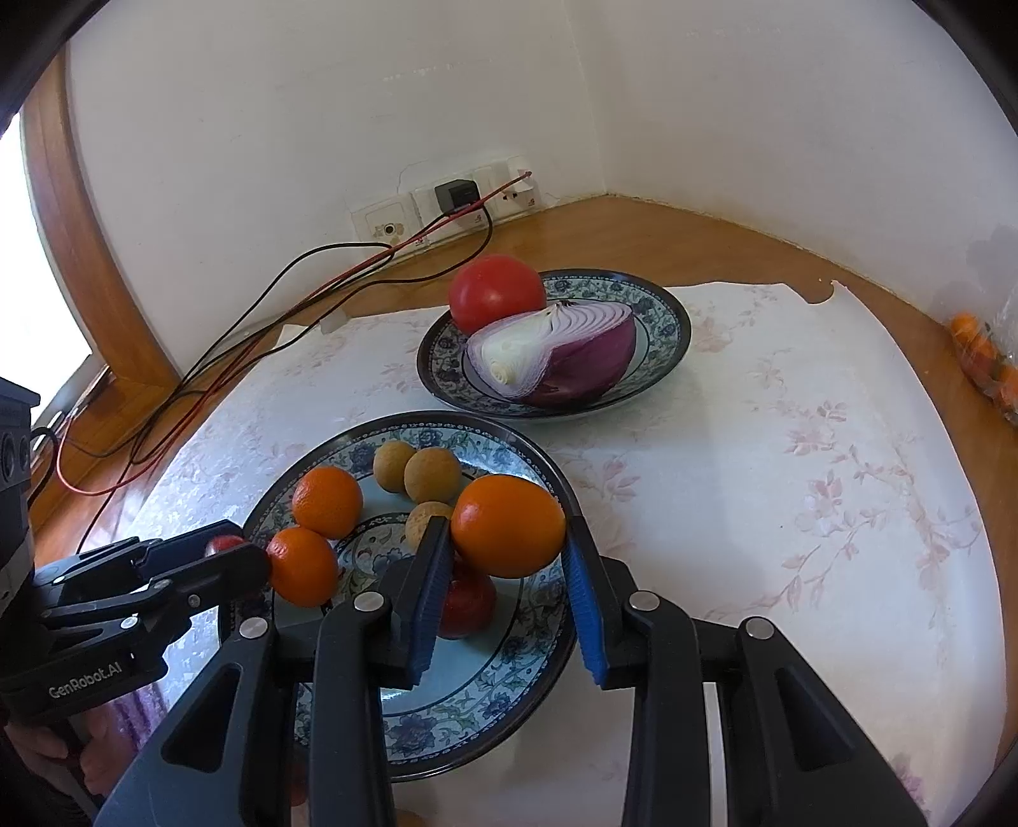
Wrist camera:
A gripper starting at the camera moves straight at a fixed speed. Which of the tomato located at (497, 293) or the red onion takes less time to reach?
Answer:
the red onion
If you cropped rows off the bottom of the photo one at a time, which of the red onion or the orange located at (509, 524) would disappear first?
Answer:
the orange
